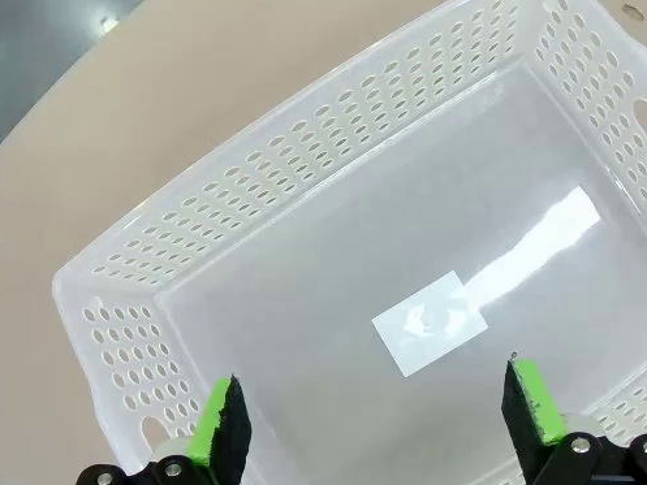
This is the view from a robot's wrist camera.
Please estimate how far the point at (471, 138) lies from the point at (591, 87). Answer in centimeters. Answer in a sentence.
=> The actual distance between the point at (471, 138) and the point at (591, 87) is close to 7.0 cm.
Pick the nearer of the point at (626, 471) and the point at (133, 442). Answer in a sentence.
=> The point at (626, 471) and the point at (133, 442) differ in depth, and the closer of them is the point at (626, 471).
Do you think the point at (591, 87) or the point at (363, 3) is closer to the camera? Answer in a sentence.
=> The nearer to the camera, of the point at (591, 87) and the point at (363, 3), is the point at (591, 87).
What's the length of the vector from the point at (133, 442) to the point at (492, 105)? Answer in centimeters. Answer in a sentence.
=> The distance separating the point at (133, 442) and the point at (492, 105) is roughly 24.9 cm.
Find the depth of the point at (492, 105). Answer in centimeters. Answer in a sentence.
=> The range from the camera to the point at (492, 105) is 23.9 cm.
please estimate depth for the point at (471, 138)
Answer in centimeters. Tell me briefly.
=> The depth of the point at (471, 138) is 24.0 cm.
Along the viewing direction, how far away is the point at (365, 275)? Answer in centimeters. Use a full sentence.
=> The camera's distance to the point at (365, 275) comes out to 24.4 cm.
